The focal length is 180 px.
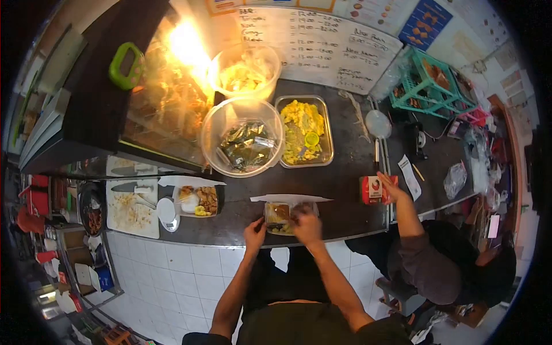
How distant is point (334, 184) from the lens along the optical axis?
2.266 feet

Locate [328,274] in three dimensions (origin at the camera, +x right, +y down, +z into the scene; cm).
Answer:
(15.3, 28.7, 41.0)

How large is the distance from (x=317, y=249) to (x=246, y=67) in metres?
0.68

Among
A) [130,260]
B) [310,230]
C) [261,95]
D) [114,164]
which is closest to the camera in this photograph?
[310,230]

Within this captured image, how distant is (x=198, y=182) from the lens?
2.304ft

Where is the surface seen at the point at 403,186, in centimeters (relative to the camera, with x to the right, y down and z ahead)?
(63.1, 7.6, 69.0)

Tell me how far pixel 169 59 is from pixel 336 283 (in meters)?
0.74

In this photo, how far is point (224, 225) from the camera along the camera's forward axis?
0.68 metres

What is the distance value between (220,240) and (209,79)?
25.02 inches

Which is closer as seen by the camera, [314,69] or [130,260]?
[314,69]

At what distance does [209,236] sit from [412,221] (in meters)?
0.76

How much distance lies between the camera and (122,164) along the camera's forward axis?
0.65m

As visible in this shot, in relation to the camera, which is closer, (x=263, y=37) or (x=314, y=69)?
(x=263, y=37)

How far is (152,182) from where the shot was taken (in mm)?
681

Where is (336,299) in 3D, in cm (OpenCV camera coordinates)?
(17.5, 35.5, 37.0)

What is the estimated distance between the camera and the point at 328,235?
67.0 centimetres

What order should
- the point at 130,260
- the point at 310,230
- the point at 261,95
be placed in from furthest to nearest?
1. the point at 130,260
2. the point at 261,95
3. the point at 310,230

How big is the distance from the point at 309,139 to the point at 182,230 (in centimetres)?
66.4

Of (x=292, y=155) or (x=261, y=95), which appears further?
(x=292, y=155)

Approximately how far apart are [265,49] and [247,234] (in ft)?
2.22

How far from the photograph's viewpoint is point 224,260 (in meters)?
1.37

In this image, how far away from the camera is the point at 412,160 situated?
0.70 m

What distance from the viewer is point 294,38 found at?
50.1 centimetres
